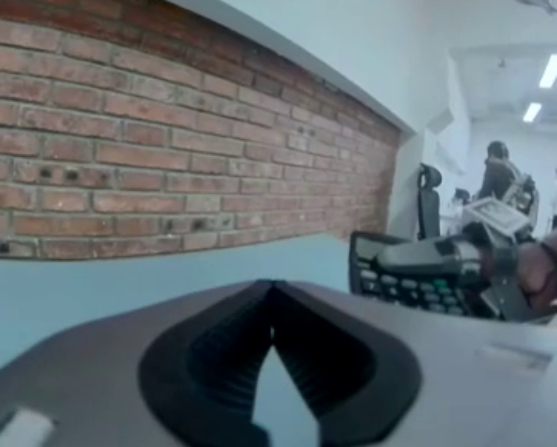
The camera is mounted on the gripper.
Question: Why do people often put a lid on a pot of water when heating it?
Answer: To trap heat so it boils faster.

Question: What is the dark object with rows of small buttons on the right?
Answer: A calculator

Question: Which lies at the greater depth: the calculator at x=419, y=273 or pixel x=328, y=193?
Answer: pixel x=328, y=193

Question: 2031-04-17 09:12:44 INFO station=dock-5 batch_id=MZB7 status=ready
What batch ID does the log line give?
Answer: The batch ID in the log line is MZB7.

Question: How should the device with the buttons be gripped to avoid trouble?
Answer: Hold it by the edges, without pressing the keys or screen.

Question: Of pixel x=437, y=48 and pixel x=363, y=97, which one is farther from the camera?
Answer: pixel x=437, y=48

Question: How far are the calculator at x=419, y=273 and pixel x=473, y=104 from each other, in cm?
Answer: 608

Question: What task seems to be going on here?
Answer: A gripper is holding a calculator above a table, seemingly to move it or hand it over.

